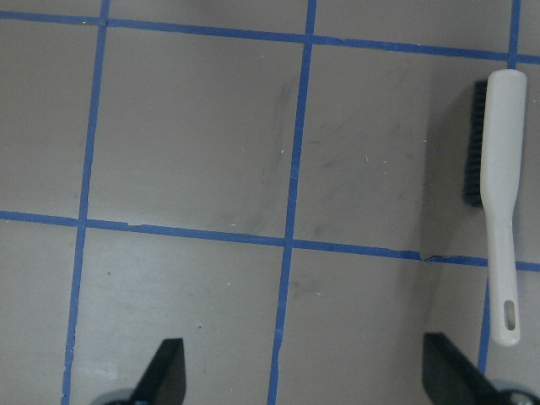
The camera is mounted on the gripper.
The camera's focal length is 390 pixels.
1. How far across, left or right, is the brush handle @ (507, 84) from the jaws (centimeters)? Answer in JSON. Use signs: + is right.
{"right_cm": 22.6}
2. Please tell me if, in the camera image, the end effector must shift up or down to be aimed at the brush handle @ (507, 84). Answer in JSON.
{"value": "up"}
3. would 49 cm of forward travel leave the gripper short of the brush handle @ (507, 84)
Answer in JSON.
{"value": false}
